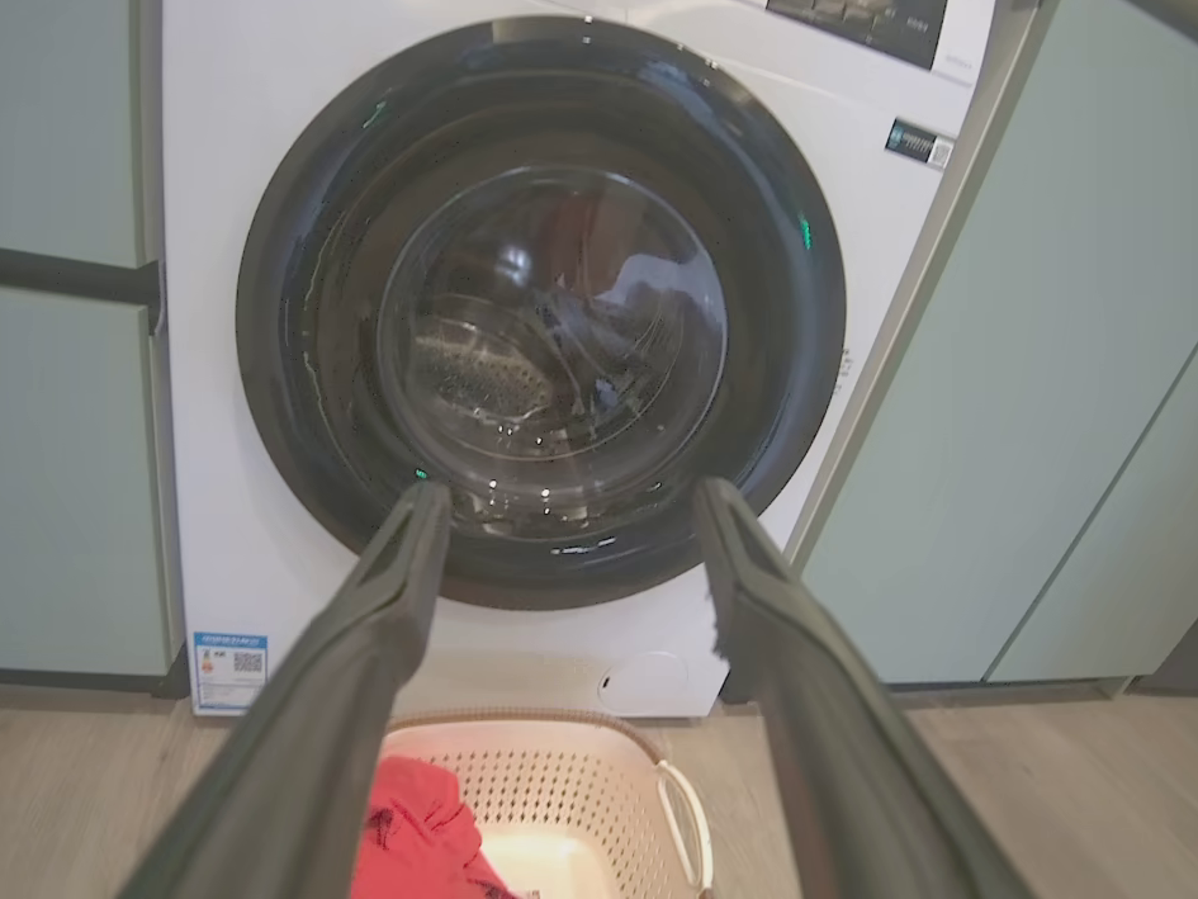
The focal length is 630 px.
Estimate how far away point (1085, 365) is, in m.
0.677
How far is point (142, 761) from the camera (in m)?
0.629
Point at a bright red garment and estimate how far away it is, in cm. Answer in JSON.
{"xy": [422, 862], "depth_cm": 47.0}
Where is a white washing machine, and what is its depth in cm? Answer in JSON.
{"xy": [547, 199], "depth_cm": 49.1}
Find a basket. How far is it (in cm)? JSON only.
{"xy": [586, 808], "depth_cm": 63.9}
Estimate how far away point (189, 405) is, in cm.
49.7
